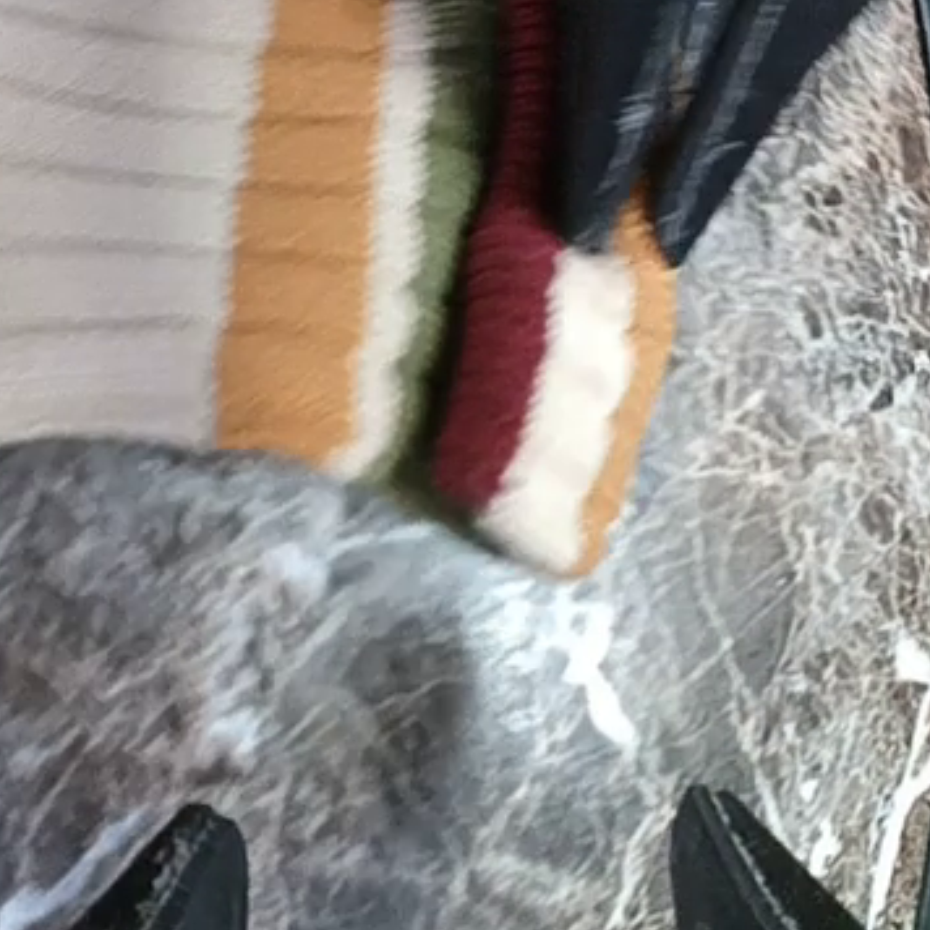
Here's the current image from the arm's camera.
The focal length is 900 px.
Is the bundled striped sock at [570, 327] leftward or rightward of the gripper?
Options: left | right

right

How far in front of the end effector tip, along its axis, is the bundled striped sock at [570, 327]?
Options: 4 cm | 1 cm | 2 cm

4 cm

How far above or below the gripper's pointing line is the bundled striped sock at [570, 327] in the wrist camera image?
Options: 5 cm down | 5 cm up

5 cm up

